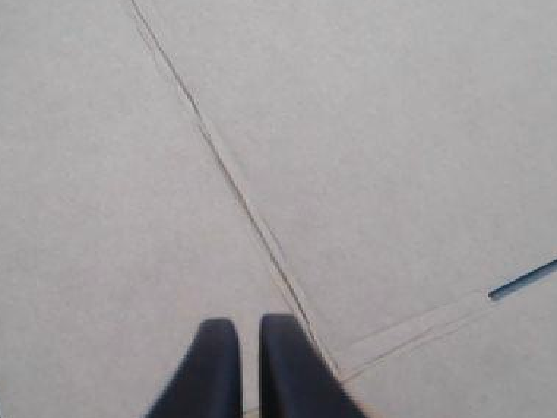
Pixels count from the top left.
> Tell me how far into the scene the spot at pixel (239, 89) sits, measured from the camera. Answer in cm. Answer in a sentence.
Relative to the camera, the spot at pixel (239, 89) sits at a depth of 29.6 cm.
> At what distance from the camera does the spot at pixel (537, 28) appear, in cm? Answer in a sentence.
The spot at pixel (537, 28) lies at roughly 31.3 cm from the camera.
> From where this photo was taken, how far away is the spot at pixel (486, 282), in cm? Answer in a sentence.
The spot at pixel (486, 282) lies at roughly 25.5 cm from the camera.
> Q: distance between the spot at pixel (73, 161) and the spot at pixel (239, 89), in cm? Answer in a sentence.
The actual distance between the spot at pixel (73, 161) and the spot at pixel (239, 89) is close to 7.3 cm.
> distance the spot at pixel (537, 28) and the spot at pixel (282, 161)
Answer in cm. Answer in a sentence.
A straight line from the spot at pixel (537, 28) to the spot at pixel (282, 161) would be 12.8 cm long.
> Say how far the spot at pixel (442, 6) is from the spot at pixel (486, 282). Answer in cm. Answer in a sentence.
In the real scene, the spot at pixel (442, 6) and the spot at pixel (486, 282) are separated by 13.1 cm, point to point.
> What's the distance to the spot at pixel (73, 161) from the camera position, in cm? Answer in a sentence.
From the look of it, the spot at pixel (73, 161) is 27.9 cm from the camera.
> Depth to the spot at pixel (282, 161), please. Answer in cm. Answer in a sentence.
The distance from the camera to the spot at pixel (282, 161) comes out to 27.9 cm.
